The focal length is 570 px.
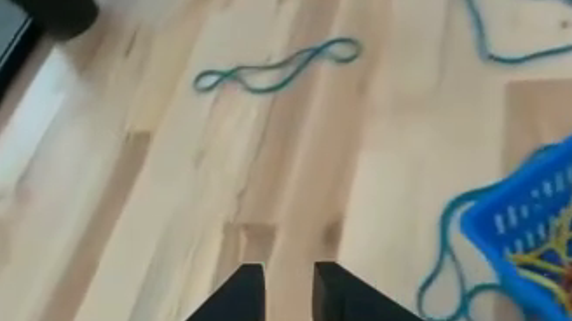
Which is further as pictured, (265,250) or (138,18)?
(138,18)

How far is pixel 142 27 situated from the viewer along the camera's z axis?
572 millimetres

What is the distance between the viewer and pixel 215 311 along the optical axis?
81 mm

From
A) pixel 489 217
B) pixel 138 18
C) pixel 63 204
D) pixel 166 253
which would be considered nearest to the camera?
pixel 489 217

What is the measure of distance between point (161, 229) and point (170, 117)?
113 millimetres

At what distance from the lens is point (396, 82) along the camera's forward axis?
412 mm

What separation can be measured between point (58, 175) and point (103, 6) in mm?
242

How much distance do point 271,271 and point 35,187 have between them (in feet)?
0.809

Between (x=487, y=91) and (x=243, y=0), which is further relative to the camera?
(x=243, y=0)

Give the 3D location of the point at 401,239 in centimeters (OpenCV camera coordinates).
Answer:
(6.7, 4.7, 33.3)

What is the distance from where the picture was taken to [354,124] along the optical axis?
1.313 ft

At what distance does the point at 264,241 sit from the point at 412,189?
3.87 inches

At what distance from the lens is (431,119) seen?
382 mm

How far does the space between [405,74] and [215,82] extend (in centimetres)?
15.8

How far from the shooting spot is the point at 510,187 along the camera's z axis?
0.268 m

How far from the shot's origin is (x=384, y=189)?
0.359 meters

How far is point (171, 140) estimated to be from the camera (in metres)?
0.453

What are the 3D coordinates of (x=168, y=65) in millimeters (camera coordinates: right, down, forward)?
(-109, -87, 516)

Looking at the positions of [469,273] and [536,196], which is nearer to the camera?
[536,196]

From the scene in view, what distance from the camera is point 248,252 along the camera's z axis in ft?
1.191

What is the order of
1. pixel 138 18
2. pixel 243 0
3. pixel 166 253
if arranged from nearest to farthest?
pixel 166 253
pixel 243 0
pixel 138 18

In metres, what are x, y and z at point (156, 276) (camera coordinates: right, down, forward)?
(-0.088, 0.079, 0.373)

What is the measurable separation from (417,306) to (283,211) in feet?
0.356
